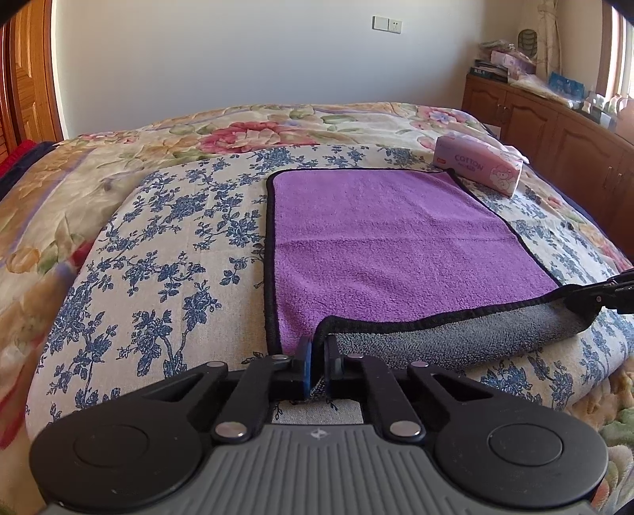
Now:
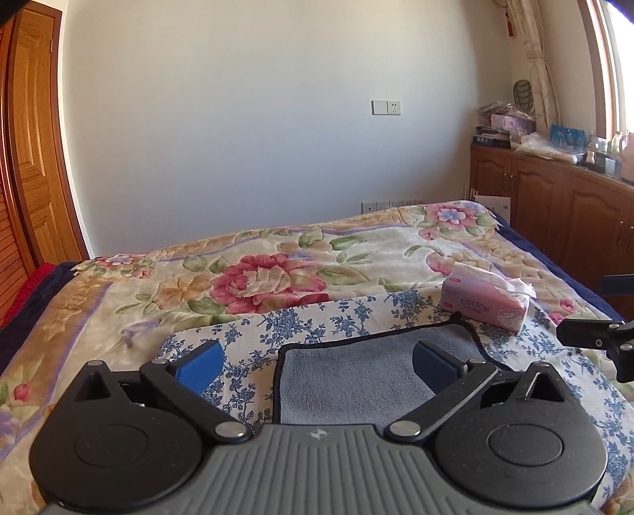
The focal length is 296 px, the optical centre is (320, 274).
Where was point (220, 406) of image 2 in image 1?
[202, 210]
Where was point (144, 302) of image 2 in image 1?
[127, 159]
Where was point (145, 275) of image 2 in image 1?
[130, 141]
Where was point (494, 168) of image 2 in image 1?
[488, 98]
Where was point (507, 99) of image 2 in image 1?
[510, 40]
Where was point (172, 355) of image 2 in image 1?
[154, 183]
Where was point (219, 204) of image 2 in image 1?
[206, 99]
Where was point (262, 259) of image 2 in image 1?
[252, 124]
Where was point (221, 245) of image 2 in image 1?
[210, 115]
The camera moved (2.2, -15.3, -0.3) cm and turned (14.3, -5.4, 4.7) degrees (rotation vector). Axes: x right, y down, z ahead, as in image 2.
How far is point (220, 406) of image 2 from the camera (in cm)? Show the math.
Match in image 1: (202, 210)
Lens distortion: too large to triangulate
Depth by eye ≈ 34.1 cm
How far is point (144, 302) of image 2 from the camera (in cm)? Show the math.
Match in image 1: (127, 159)
Lens distortion: too large to triangulate
Depth by eye ≈ 62.0 cm
